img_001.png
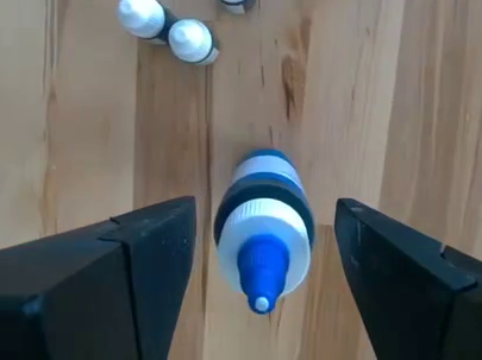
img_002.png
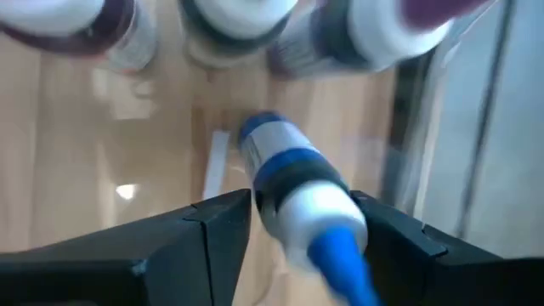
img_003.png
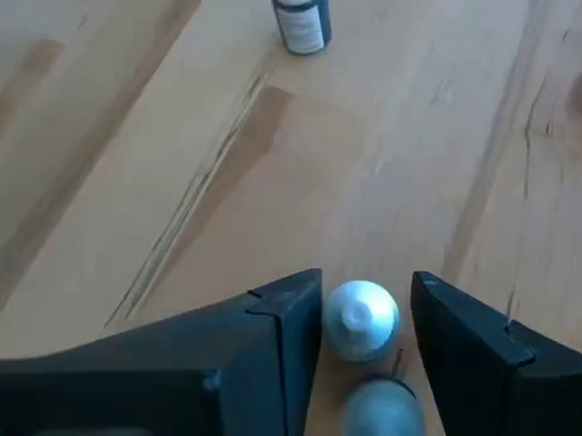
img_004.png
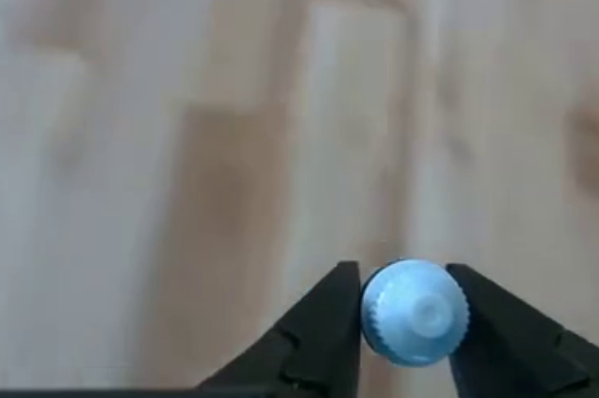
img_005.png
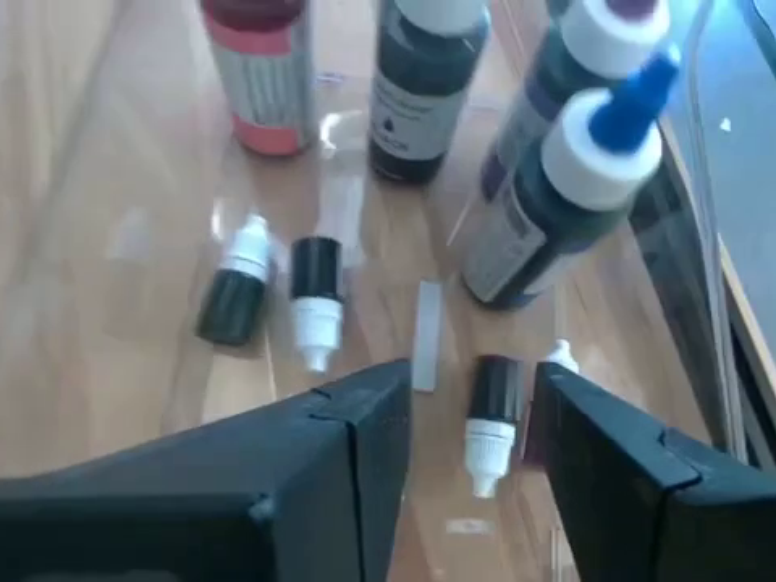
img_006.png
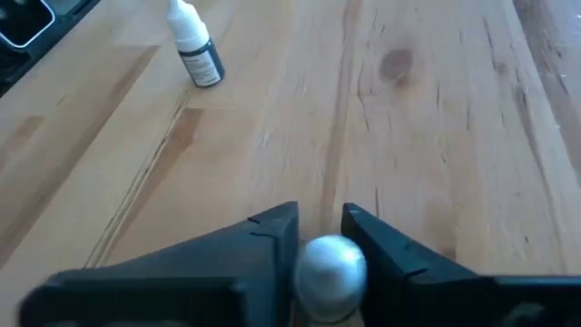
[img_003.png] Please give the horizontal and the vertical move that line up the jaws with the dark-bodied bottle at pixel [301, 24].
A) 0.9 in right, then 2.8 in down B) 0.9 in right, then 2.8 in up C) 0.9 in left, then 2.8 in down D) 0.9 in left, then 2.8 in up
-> D
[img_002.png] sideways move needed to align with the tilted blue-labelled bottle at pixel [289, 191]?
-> 0.3 in left.
